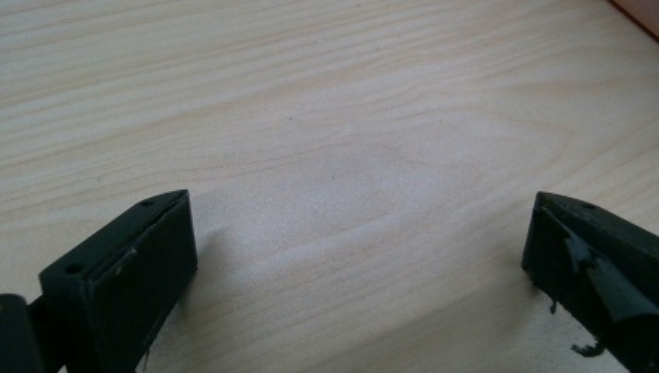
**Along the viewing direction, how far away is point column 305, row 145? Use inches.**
Around 4.6 inches

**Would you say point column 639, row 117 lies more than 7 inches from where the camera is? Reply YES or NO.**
NO

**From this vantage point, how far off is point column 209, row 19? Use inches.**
Around 5.6 inches

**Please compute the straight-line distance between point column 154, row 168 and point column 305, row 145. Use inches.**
Around 2.0 inches

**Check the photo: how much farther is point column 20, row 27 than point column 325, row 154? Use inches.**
Around 1.1 inches

